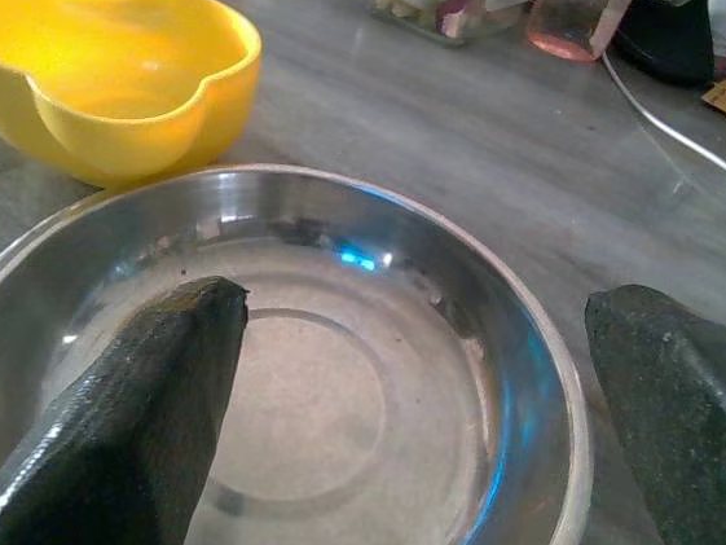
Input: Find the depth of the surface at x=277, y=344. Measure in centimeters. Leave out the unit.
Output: 17.7
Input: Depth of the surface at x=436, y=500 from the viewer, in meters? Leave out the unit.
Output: 0.149
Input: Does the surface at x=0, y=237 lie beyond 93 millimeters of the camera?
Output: Yes
